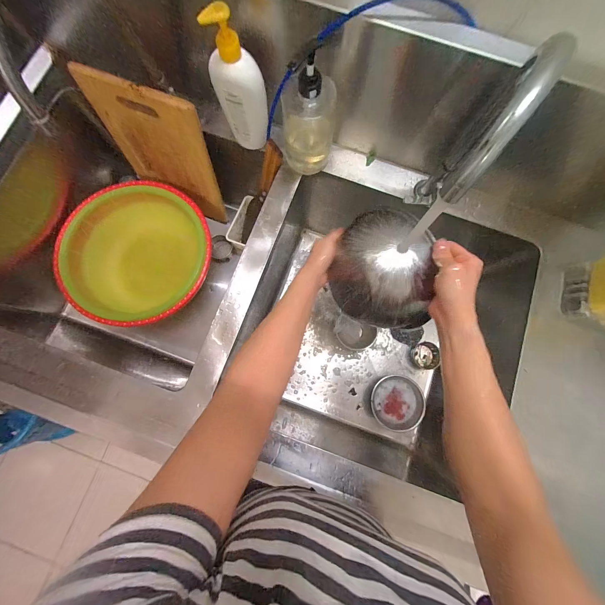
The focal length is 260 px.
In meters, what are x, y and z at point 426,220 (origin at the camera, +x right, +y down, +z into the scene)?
(0.147, -0.097, 0.309)

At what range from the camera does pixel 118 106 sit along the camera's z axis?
0.541m

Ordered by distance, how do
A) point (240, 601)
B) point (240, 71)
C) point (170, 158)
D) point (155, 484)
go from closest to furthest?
point (240, 601) → point (155, 484) → point (240, 71) → point (170, 158)

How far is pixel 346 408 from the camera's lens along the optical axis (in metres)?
0.707

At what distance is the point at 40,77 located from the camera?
546 mm

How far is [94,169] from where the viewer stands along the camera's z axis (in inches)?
28.69

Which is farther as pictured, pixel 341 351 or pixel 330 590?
pixel 341 351

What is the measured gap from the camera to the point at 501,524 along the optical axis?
24.6cm

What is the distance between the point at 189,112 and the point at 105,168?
1.511 feet

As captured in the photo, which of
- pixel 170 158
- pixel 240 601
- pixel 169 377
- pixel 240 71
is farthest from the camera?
pixel 169 377

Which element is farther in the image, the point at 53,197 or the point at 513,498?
the point at 53,197

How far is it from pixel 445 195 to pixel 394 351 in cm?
53.7

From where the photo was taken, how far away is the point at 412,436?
0.679 meters

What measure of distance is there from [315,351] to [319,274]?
365mm

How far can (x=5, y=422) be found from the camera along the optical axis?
698 millimetres

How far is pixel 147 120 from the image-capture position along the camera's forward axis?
54.6cm

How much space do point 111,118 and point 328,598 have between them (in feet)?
2.823

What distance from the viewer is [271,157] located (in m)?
0.529

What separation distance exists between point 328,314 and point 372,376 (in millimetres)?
209

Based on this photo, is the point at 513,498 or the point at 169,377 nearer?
the point at 513,498

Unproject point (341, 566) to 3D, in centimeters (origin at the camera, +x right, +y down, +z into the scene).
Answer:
(2.9, 19.7, 19.5)

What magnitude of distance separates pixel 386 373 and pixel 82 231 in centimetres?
87.2

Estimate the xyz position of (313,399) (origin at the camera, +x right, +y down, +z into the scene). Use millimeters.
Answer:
(31, 263, 707)
